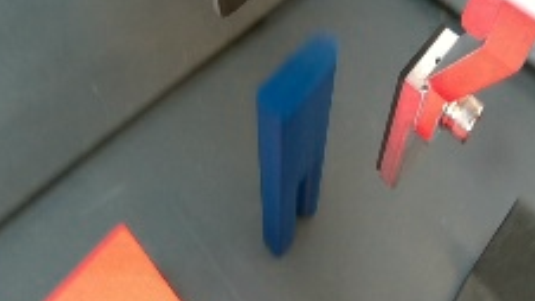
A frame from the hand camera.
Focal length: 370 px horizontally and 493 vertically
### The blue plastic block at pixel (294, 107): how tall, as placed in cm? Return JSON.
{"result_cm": 10}

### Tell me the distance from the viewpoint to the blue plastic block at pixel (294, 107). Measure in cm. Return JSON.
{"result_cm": 14}

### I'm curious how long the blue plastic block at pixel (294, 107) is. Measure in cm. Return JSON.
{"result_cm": 10}

